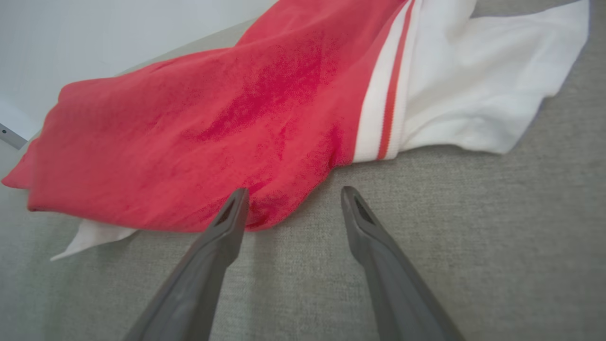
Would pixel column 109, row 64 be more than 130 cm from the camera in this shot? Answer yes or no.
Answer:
no
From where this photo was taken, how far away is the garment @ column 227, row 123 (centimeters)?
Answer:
13.3
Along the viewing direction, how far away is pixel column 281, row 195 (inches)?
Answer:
4.3
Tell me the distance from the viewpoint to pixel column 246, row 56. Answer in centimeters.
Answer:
12.9
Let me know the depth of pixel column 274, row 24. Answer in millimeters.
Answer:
167
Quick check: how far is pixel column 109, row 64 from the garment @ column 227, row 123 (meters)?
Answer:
0.742
